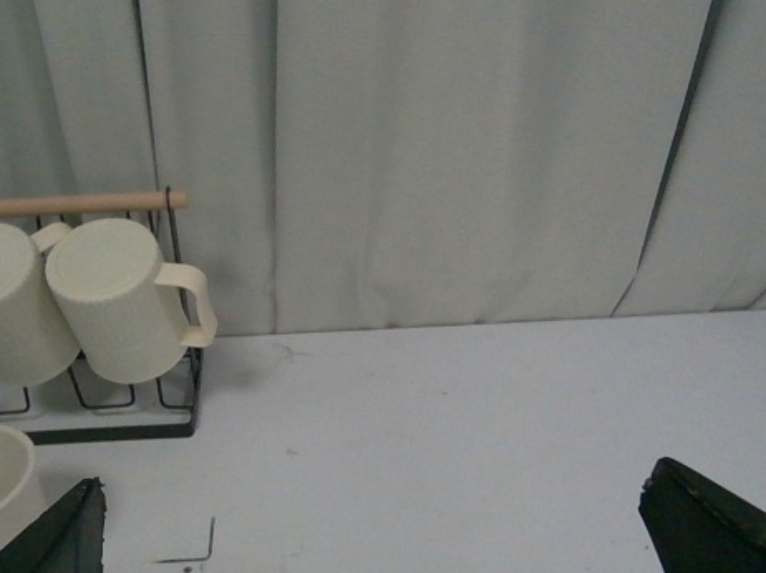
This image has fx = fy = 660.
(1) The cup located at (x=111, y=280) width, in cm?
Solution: 8.8 centimeters
